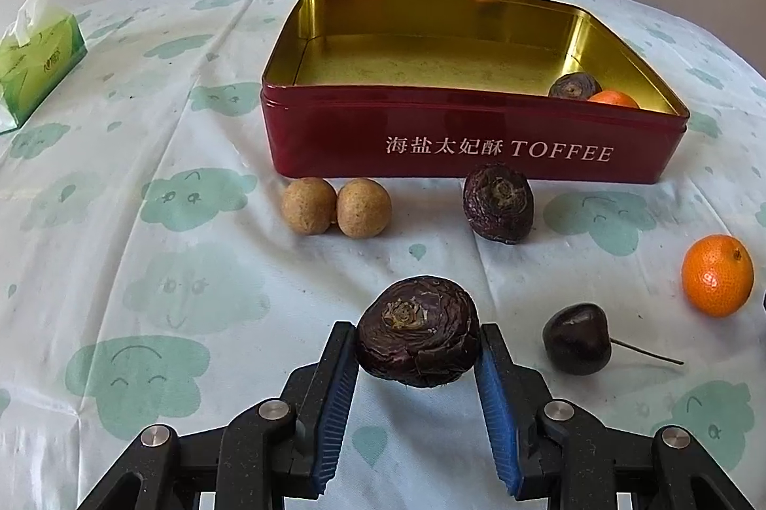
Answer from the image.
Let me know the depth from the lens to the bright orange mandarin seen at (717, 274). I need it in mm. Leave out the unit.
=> 147
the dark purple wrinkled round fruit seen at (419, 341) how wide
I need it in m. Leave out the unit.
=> 0.033
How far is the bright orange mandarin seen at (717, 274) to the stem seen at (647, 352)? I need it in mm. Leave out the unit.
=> 52
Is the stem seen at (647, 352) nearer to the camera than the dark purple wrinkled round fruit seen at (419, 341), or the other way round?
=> dark purple wrinkled round fruit
